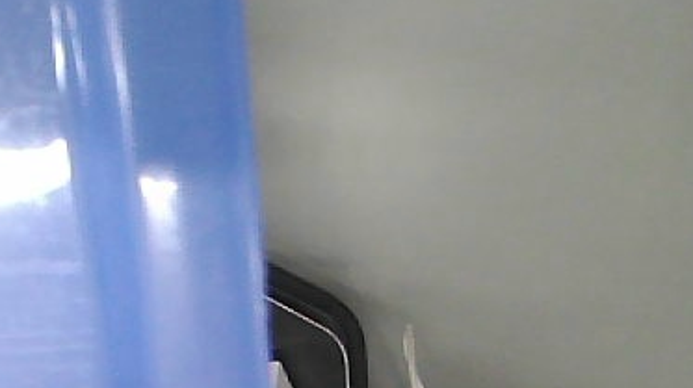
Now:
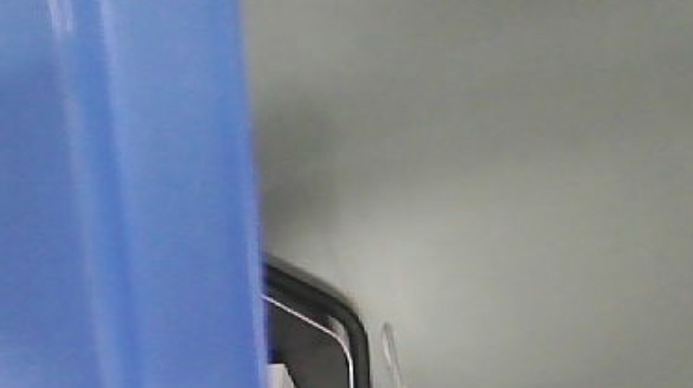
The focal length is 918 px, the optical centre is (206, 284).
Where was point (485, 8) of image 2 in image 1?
[480, 6]
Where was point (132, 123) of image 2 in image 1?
[135, 139]
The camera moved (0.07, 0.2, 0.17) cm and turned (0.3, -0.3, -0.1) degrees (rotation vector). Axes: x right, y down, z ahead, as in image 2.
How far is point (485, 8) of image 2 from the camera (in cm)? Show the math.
Match in image 1: (480, 6)
Lens distortion: small
Without the rotation = (480, 6) rotated by (-0.3, 0.3, 0.1) degrees = (485, 11)
Parallax in y = 11 − 8 = 3 px, too small to triangulate
Estimated depth ≈ 89.7 cm
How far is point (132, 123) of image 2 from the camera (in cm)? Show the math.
Match in image 1: (135, 139)
Lens distortion: small
Without the rotation = (135, 139) rotated by (-0.3, 0.3, 0.1) degrees = (140, 144)
Parallax in y = 144 − 123 = 21 px
Pixels from centre = 144 − 284 = -140 px
Depth = (focal length × move down − pixels from centre × move ahead) ÷ parallax = (918 × 0.2 − (-140) × 0.17) ÷ 21 = (183.6 − (-23.8)) ÷ 21 = 207.4 ÷ 21 = 9.9 cm
